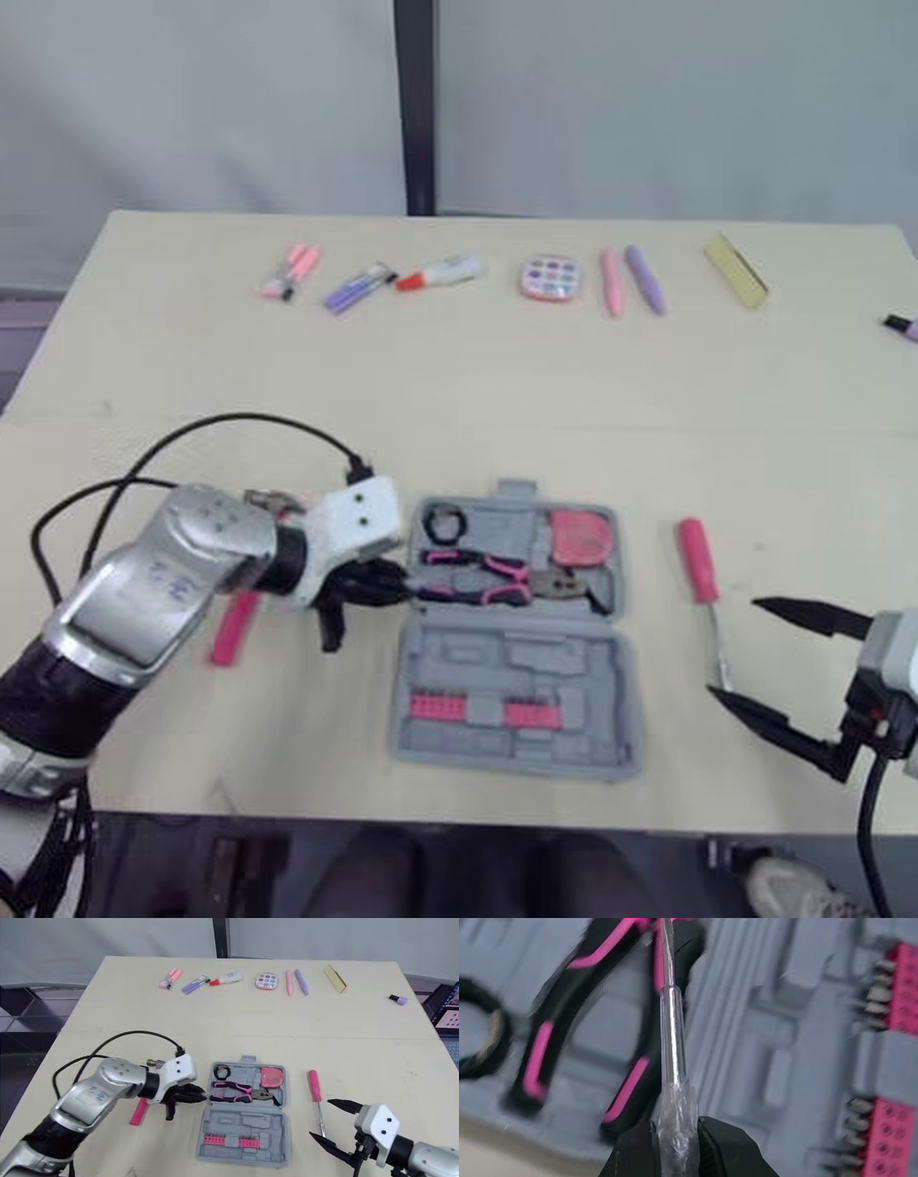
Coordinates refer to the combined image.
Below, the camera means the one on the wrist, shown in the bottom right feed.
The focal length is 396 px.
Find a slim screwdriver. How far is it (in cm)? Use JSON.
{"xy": [667, 1037], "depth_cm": 11.8}
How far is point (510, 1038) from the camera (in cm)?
14.8
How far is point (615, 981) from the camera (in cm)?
16.4
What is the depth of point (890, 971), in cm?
16.8
